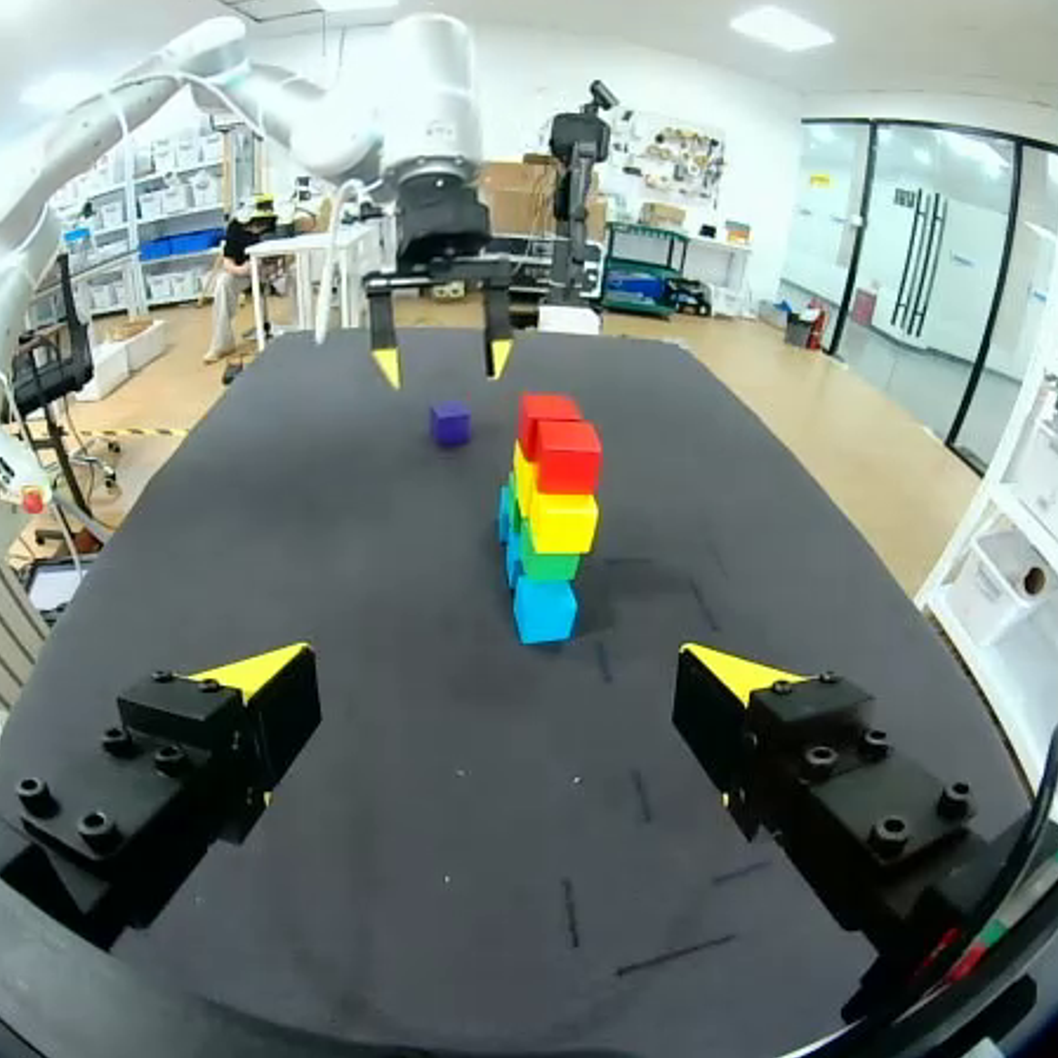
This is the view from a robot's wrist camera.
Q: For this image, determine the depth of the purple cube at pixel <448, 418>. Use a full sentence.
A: The estimated depth of the purple cube at pixel <448, 418> from the camera is 0.462 meters.
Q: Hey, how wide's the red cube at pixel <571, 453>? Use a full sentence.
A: For the red cube at pixel <571, 453>, the width is 0.031 meters.
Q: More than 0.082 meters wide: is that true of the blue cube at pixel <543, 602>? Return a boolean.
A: False
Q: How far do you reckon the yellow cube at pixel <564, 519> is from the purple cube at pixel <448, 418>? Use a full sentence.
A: The yellow cube at pixel <564, 519> and the purple cube at pixel <448, 418> are 0.233 meters apart.
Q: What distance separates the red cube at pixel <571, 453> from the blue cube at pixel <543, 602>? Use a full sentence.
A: distance from the red cube at pixel <571, 453> to the blue cube at pixel <543, 602> is roughly 0.088 meters
